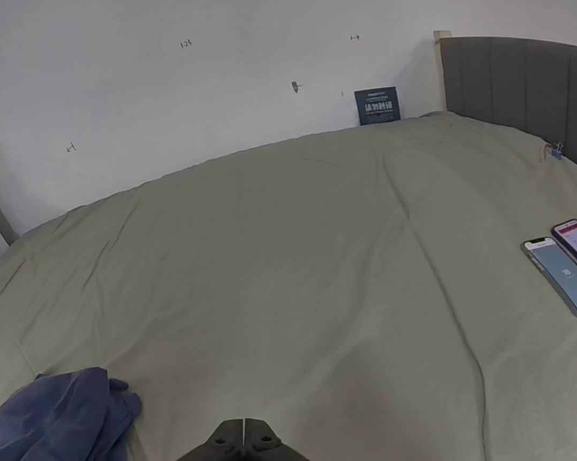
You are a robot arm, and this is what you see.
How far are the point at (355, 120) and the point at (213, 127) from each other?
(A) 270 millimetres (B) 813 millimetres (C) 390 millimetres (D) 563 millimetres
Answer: (D) 563 millimetres
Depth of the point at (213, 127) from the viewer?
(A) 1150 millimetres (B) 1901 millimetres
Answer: (A) 1150 millimetres
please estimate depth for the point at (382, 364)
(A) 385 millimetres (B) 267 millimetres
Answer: (B) 267 millimetres
